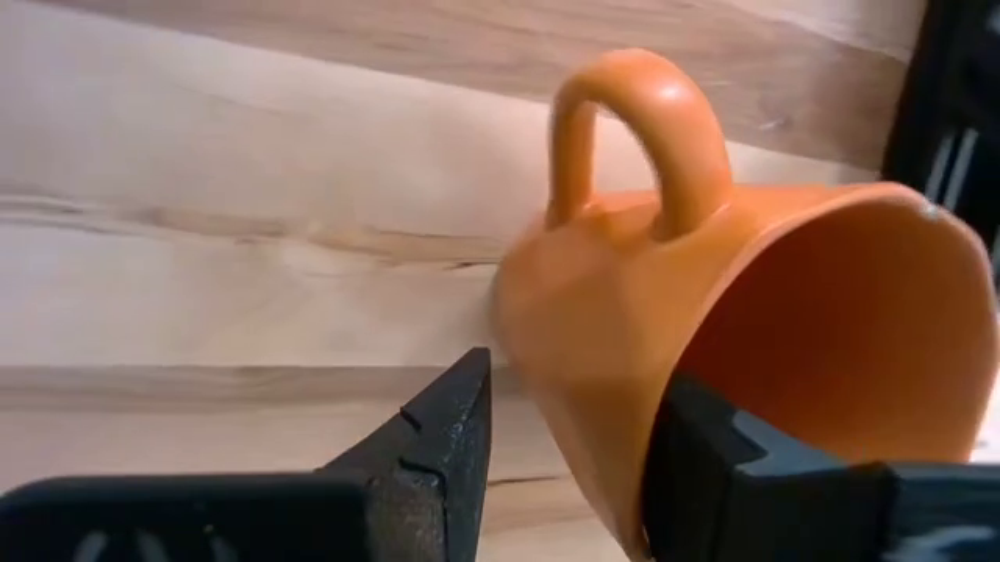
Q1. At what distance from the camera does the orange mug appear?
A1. About 7.8 centimeters.

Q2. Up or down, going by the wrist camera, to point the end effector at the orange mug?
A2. Up.

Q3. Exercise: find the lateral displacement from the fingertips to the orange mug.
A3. Right 1.7 centimeters.

